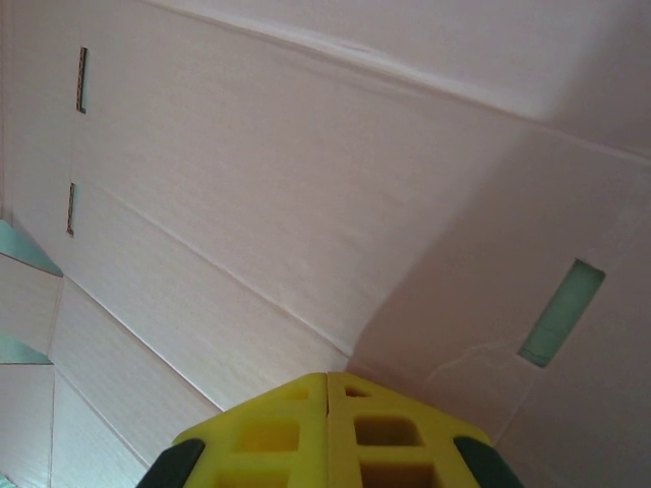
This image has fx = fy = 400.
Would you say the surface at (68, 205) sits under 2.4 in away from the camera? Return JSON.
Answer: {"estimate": false}
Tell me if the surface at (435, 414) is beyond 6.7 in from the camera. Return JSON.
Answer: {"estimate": false}
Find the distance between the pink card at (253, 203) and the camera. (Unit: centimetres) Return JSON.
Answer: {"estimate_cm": 10.1}
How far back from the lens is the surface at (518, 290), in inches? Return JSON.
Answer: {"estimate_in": 2.8}
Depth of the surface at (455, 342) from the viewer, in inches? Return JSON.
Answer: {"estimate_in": 3.1}
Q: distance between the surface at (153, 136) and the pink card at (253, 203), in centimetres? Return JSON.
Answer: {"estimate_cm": 4.2}
